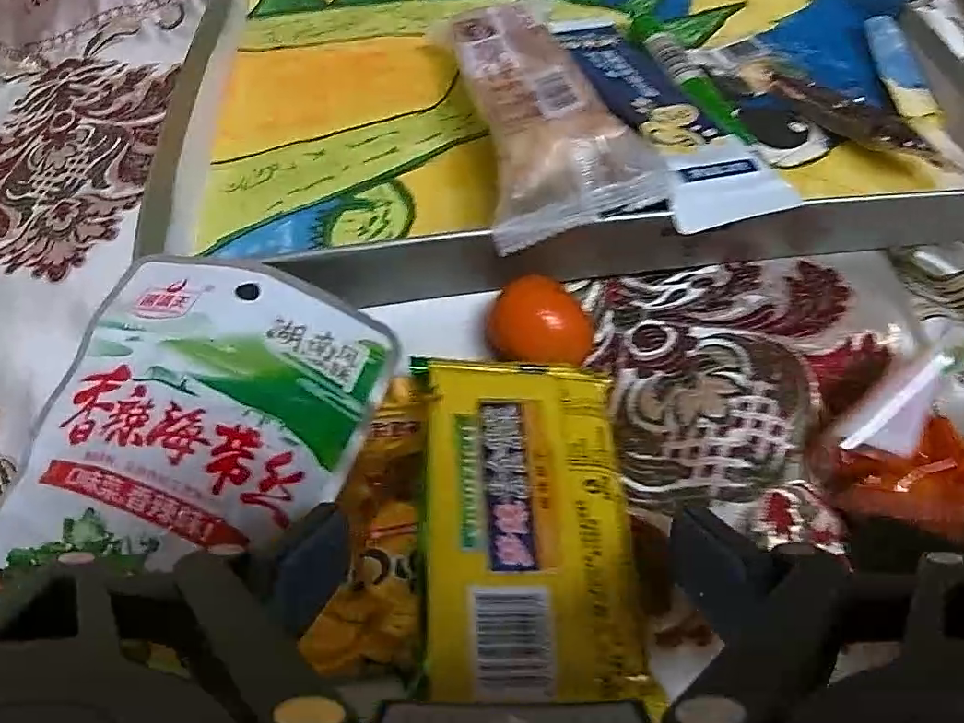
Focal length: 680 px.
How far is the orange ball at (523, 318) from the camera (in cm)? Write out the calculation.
True span: about 3.3 cm
Opposite edges: (486, 316), (592, 323)
Apparent span = sqrt((592 - 486)^2 + (323 - 316)^2) = 106 px
Distance = focal length * true span / apparent span = 680 * 3.3 / 106 = 21.2 cm
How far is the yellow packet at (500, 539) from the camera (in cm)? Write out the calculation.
True span: about 5.1 cm
Opposite edges: (424, 542), (629, 534)
Apparent span = sqrt((629 - 424)^2 + (542 - 534)^2) = 205 px
Distance = focal length * true span / apparent span = 680 * 5.1 / 205 = 16.9 cm
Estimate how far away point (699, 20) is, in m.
0.323
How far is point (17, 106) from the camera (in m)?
0.300
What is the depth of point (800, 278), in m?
0.222
